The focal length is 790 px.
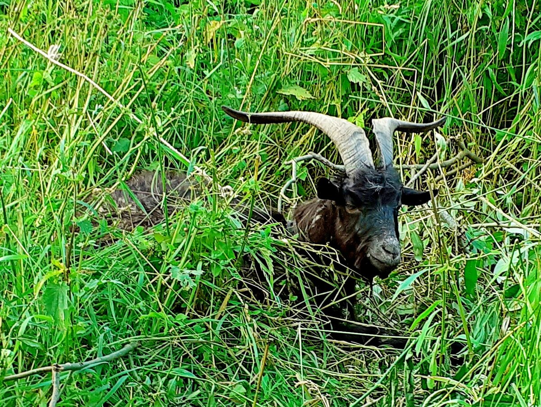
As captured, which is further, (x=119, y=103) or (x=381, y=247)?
(x=381, y=247)

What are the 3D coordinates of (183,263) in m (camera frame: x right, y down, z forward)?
(-0.37, 0.25, 3.32)

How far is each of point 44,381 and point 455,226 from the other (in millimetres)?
2369

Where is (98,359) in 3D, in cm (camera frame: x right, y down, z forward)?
(-67, 60, 303)

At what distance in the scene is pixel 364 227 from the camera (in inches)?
158

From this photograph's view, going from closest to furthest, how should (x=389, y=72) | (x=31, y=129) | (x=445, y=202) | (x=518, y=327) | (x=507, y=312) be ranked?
(x=518, y=327)
(x=507, y=312)
(x=31, y=129)
(x=445, y=202)
(x=389, y=72)

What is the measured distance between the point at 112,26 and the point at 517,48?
277 cm

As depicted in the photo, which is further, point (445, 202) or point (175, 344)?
point (445, 202)

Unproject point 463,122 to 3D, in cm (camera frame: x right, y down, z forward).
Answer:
(132, -55, 535)

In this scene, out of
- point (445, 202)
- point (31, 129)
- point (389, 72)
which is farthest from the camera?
point (389, 72)

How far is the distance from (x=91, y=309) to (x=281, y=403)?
2.84 feet

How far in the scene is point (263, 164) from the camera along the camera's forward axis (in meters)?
4.95

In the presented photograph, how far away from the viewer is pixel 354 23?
5273 millimetres

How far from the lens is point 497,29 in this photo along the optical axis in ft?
17.9

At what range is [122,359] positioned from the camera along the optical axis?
3.18 m

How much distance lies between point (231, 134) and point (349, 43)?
122cm

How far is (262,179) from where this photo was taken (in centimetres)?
486

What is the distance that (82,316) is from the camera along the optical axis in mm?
3227

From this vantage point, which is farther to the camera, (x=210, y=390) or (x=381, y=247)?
(x=381, y=247)

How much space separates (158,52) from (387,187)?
2.31 metres

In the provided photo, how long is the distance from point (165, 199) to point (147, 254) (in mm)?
261

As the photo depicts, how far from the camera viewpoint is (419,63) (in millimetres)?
5566

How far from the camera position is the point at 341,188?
410 centimetres
